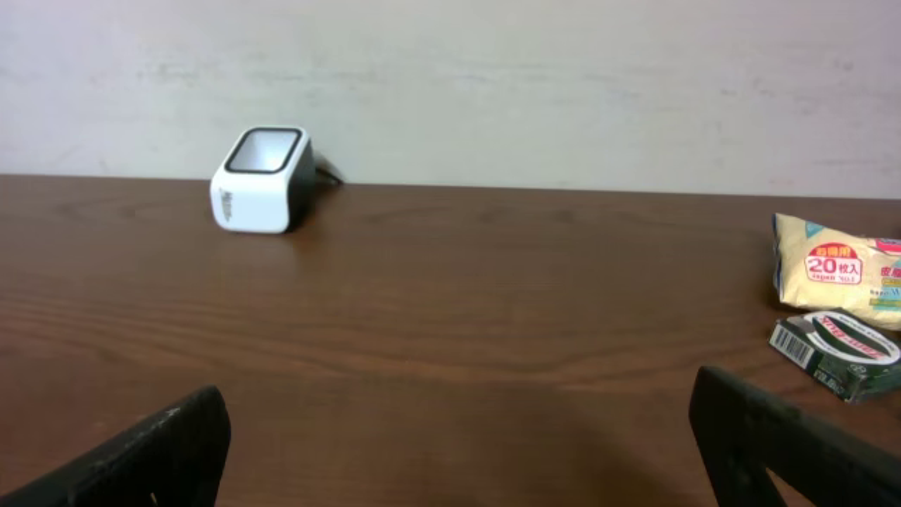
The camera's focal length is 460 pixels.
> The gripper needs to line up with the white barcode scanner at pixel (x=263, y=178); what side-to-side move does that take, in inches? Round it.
left 8 inches
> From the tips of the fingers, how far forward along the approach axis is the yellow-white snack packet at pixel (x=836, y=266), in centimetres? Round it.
26 centimetres
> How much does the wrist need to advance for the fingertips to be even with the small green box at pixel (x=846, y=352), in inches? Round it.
7 inches
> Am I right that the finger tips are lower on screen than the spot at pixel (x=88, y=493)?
no
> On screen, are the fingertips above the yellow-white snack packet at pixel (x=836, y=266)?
no
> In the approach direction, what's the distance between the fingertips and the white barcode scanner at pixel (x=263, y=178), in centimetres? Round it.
40 centimetres
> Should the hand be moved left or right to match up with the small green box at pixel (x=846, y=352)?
right
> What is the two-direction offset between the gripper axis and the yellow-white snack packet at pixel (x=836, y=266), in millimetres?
right 317 millimetres, down 93 millimetres
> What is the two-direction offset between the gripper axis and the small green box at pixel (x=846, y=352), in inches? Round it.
right 11 inches, down 5 inches
